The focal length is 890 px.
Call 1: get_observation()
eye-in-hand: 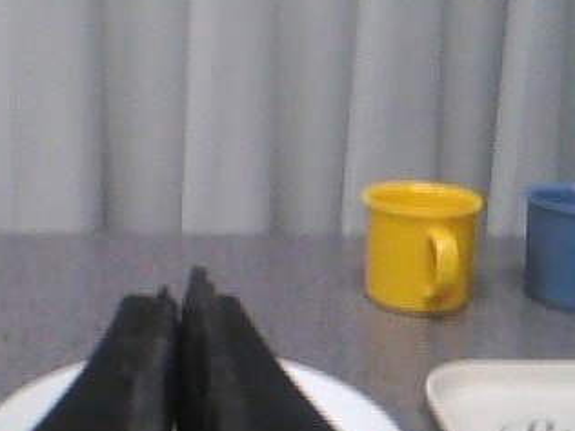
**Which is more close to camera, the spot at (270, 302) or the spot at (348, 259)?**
the spot at (270, 302)

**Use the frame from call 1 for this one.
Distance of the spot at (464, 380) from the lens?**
484 mm

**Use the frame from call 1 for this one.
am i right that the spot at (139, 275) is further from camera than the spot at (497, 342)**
yes

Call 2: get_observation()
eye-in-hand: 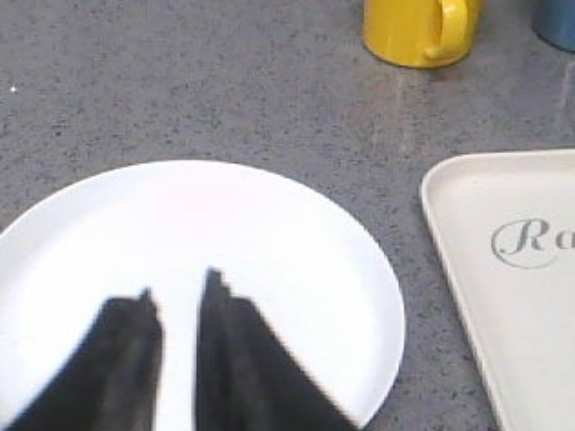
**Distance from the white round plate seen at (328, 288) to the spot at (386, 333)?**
42 mm

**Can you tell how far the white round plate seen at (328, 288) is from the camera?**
410 mm

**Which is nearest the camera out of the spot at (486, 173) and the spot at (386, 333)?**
the spot at (386, 333)

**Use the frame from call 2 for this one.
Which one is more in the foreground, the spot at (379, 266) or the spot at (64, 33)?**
the spot at (379, 266)

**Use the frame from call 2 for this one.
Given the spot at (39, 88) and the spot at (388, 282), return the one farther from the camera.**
the spot at (39, 88)

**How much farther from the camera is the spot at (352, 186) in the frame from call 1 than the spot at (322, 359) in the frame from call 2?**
385 mm

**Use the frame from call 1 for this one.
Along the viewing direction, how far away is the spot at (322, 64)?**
746 mm

